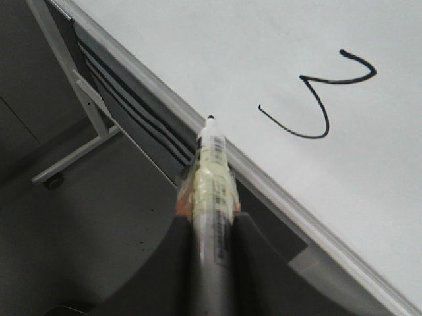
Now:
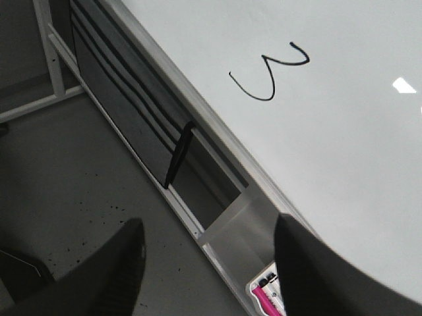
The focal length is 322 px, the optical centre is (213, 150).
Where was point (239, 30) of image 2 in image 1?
[261, 47]
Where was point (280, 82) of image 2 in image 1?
[335, 109]
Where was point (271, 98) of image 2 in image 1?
[325, 133]
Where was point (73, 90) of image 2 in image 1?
[114, 129]
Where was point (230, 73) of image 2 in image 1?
[260, 106]
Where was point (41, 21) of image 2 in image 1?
[65, 70]
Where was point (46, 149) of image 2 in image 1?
[100, 191]
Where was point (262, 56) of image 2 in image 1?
[301, 77]
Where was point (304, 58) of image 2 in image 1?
[367, 71]
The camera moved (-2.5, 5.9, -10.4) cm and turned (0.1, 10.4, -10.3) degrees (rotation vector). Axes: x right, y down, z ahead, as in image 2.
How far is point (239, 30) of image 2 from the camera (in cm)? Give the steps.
Match in image 1: (261, 47)
Lens distortion: small
Corrected for the turn = (261, 47) rotated by (-0.1, -10.4, 10.3) degrees = (220, 54)
Disparity in y = 54 − 30 = 24 px
Pixels from centre = 54 − 150 = -96 px
Depth = (focal length × move down − pixels from centre × move ahead) ÷ disparity = (322 × 5.9 − (-96) × (-10.4)) ÷ 24 = (1899.8 − 998.4) ÷ 24 = 901.4 ÷ 24 = 37.6 cm
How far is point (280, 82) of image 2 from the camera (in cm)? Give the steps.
Match in image 1: (335, 109)
Lens distortion: small
Corrected for the turn = (335, 109) rotated by (-0.1, -10.4, 10.3) degrees = (277, 128)
Disparity in y = 128 − 82 = 46 px
Pixels from centre = 128 − 150 = -22 px
Depth = (focal length × move down − pixels from centre × move ahead) ÷ disparity = (322 × 5.9 − (-22) × (-10.4)) ÷ 46 = (1899.8 − 228.8) ÷ 46 = 1671 ÷ 46 = 36.3 cm
